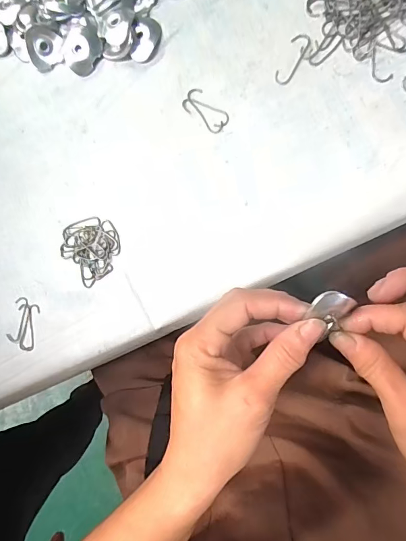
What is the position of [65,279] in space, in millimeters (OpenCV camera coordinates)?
(-124, 8, 346)

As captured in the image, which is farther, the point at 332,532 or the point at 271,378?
the point at 332,532

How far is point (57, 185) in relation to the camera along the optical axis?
13.71 inches

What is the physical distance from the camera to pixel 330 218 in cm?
31.2

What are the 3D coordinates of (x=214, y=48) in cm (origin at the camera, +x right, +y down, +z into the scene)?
(1.0, -19.0, 32.8)

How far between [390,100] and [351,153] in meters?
0.052

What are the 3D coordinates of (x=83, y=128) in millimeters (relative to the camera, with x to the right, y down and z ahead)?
(-107, -128, 346)

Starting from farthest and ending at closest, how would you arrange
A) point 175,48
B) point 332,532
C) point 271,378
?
point 175,48
point 332,532
point 271,378

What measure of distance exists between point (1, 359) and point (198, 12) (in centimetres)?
35.7

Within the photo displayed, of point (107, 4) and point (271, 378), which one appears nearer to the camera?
point (271, 378)

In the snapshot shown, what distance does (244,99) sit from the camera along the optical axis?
0.324 meters

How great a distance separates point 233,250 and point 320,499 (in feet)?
0.688

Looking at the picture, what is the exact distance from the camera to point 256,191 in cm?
32.2

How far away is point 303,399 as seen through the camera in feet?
1.283

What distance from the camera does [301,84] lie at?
0.318 meters

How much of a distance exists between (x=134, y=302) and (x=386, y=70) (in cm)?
28.1

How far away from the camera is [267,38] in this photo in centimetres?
32.3

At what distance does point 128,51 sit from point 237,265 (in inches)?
8.27

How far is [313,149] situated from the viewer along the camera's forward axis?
31.4cm

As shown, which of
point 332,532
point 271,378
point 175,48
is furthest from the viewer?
point 175,48

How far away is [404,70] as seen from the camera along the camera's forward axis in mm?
304

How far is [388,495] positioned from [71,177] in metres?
0.377

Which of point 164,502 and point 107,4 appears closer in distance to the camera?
point 164,502
